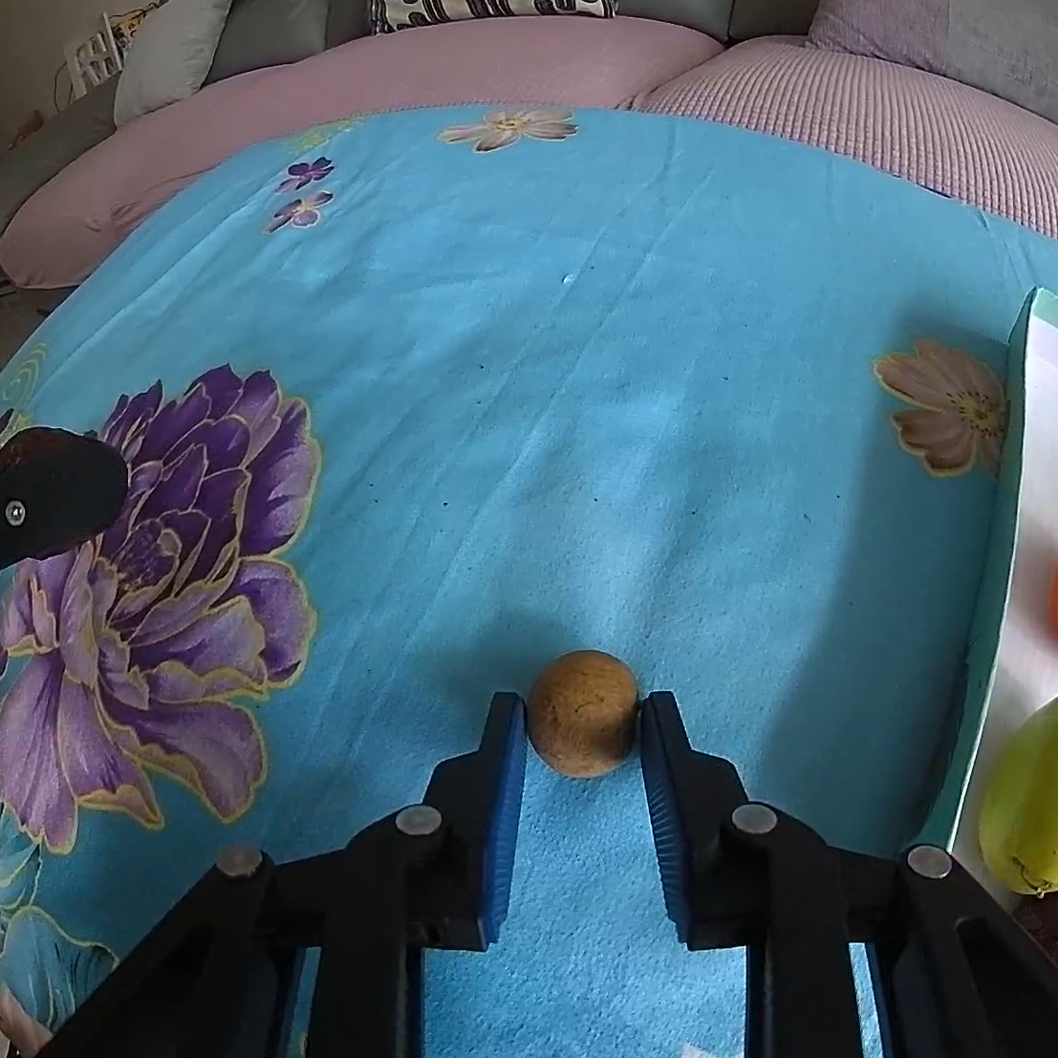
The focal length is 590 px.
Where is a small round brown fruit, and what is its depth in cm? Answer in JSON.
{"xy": [581, 713], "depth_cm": 11.2}
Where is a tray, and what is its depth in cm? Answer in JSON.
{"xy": [987, 628], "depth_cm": 11.1}
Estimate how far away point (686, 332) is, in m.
0.191
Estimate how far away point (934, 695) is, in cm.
12.4
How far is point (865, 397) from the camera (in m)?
0.172
